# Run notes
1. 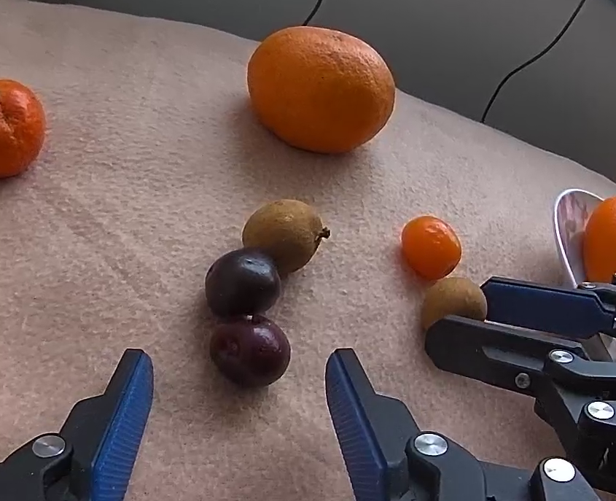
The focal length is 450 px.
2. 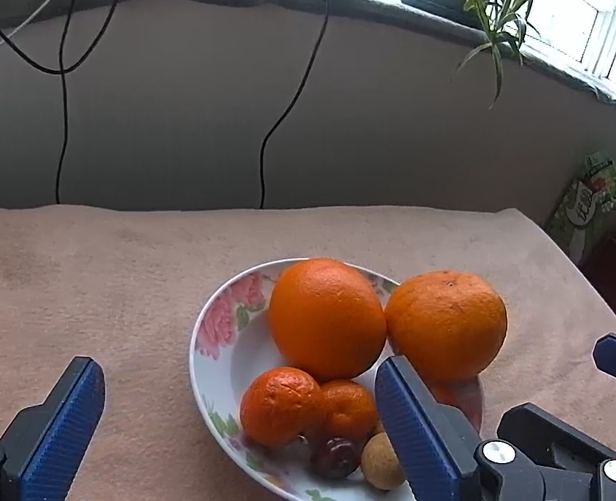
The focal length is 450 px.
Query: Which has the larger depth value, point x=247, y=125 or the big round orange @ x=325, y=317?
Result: That's point x=247, y=125.
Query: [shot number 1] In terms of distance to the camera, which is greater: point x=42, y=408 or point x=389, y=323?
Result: point x=389, y=323
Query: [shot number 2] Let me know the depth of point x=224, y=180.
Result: It's roughly 20.3 in from the lens.
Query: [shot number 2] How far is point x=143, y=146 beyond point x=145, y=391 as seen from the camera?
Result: It's 8.7 in deeper.
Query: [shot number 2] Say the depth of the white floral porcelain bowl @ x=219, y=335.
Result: Approximately 9.7 in.
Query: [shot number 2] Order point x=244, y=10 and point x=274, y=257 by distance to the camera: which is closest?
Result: Point x=274, y=257.
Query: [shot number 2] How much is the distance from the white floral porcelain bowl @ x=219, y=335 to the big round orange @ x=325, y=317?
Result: ~2.4 in
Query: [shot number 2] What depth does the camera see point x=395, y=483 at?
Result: Maybe 7.5 in.
